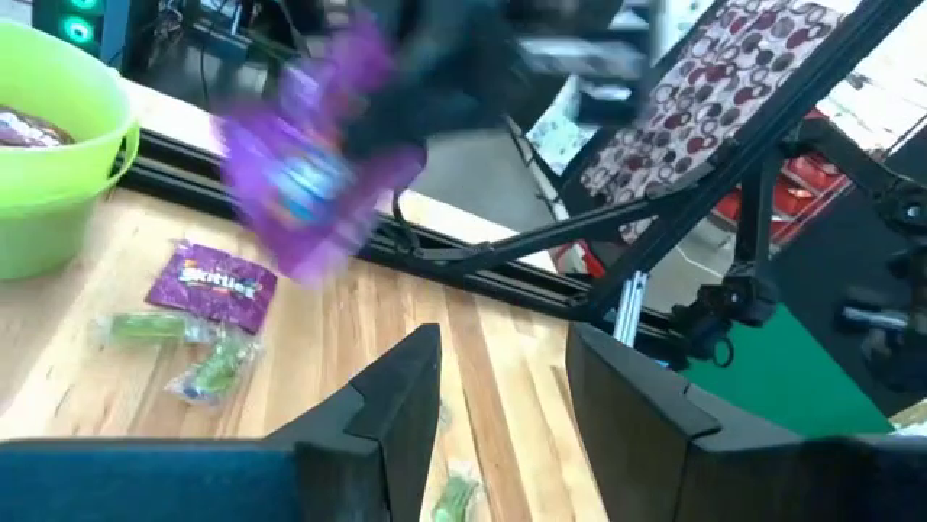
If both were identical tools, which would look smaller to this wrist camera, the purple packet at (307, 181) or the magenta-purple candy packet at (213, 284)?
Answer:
The magenta-purple candy packet
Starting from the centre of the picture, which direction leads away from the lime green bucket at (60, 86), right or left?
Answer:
Right
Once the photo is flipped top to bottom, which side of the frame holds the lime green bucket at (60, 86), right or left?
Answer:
Left
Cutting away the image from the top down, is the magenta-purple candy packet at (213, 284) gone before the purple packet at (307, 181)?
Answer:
No
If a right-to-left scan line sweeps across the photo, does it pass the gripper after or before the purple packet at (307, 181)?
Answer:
Before
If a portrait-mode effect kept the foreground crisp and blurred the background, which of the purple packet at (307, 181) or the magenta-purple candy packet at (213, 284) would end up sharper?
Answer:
The purple packet
